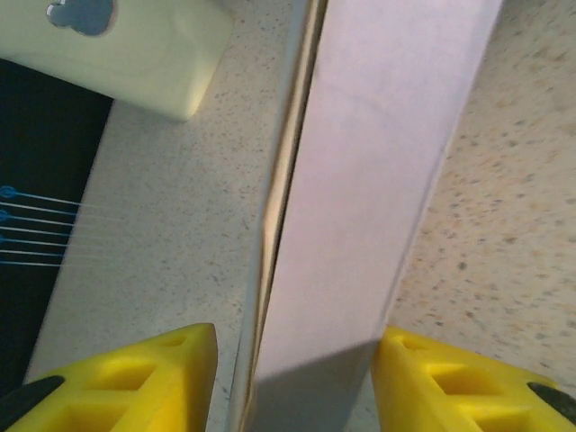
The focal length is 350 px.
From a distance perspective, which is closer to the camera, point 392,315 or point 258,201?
point 392,315

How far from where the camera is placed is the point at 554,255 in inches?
5.82

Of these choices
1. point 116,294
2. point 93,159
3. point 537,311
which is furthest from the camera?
point 93,159

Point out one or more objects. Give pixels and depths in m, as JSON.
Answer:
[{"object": "paper box", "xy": [360, 207], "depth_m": 0.071}]

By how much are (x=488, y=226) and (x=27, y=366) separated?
0.75 metres

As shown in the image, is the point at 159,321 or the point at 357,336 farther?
the point at 159,321

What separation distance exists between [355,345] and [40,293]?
657 mm

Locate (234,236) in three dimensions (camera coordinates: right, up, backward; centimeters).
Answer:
(-4.3, -1.7, -28.5)

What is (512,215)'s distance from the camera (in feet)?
0.53

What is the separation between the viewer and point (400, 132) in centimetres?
6.8

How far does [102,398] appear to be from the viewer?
58 millimetres

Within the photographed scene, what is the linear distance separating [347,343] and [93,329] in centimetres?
45.2

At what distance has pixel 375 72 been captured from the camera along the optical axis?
6.5cm

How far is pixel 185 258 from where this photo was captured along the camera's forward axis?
1.069 ft

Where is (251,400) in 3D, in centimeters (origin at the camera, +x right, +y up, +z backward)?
(-0.9, -4.5, -8.5)

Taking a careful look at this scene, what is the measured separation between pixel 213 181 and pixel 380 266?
0.843 ft

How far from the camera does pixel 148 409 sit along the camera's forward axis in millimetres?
55

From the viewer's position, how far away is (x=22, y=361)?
59.8 centimetres
